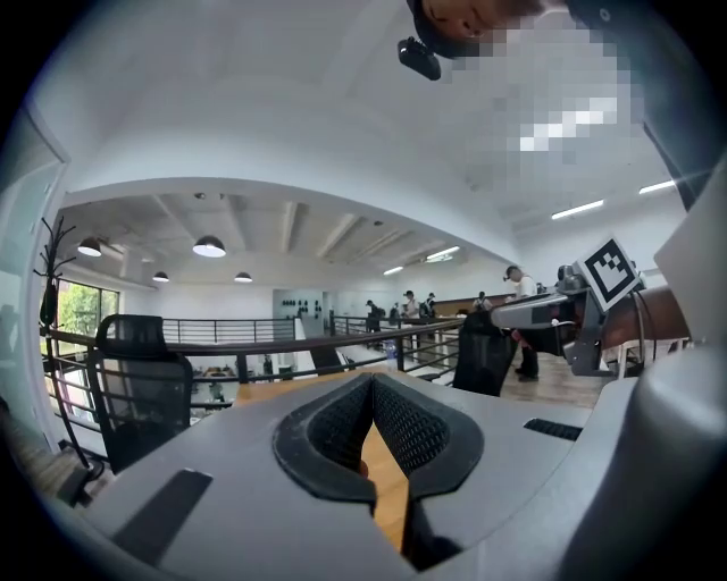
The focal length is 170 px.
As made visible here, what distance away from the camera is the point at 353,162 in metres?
1.556

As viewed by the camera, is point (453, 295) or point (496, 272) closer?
point (496, 272)

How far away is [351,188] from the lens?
147.8 cm

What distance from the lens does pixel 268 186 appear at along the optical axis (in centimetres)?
113.9

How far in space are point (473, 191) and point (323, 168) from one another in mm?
3141

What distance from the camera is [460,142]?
207.0 centimetres

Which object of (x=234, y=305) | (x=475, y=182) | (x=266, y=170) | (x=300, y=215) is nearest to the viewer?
(x=266, y=170)

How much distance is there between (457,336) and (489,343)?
1.653 metres

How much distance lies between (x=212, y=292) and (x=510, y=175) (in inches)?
346.32

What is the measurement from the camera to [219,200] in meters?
2.893

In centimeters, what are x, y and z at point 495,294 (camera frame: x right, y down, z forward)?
(387.9, 15.6, 455.5)

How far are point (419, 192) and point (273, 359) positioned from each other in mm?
6700

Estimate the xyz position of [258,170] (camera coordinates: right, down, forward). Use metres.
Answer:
(-0.886, -0.953, 1.067)

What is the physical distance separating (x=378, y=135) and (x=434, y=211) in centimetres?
128.3

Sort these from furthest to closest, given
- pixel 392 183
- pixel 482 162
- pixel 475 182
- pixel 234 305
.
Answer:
1. pixel 234 305
2. pixel 475 182
3. pixel 482 162
4. pixel 392 183

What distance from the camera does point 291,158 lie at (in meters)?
1.222

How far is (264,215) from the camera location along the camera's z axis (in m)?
3.979

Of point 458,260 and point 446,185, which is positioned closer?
point 446,185

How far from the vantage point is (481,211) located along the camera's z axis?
2937 mm

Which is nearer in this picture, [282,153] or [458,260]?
[282,153]

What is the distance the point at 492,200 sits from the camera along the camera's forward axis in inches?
130.70

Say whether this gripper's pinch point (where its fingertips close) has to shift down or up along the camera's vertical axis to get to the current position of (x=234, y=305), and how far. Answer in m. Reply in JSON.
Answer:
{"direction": "down", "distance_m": 0.515}

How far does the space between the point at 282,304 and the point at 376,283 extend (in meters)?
3.619

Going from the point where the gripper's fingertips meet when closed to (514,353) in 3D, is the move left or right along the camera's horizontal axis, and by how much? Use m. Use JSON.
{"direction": "right", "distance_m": 0.926}

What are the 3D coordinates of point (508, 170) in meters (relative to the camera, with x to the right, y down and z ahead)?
(2.697, -2.308, 2.364)

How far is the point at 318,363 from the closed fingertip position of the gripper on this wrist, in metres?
4.640

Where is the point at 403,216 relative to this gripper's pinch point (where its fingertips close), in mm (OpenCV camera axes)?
(368, -850, 1644)
